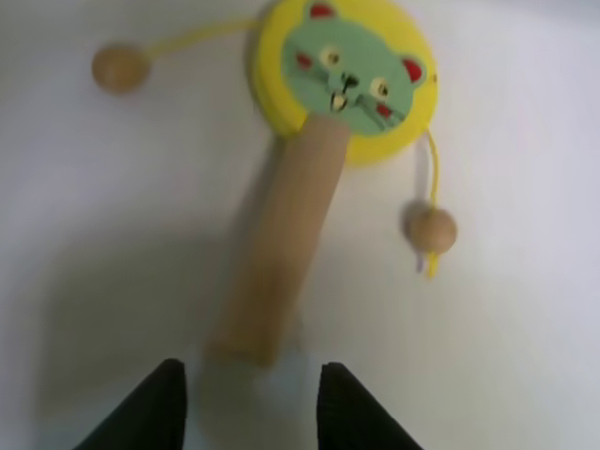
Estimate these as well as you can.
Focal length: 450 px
Are the gripper fingertips closer than 200 millimetres to the drum at (343, 68)?
Answer:
yes
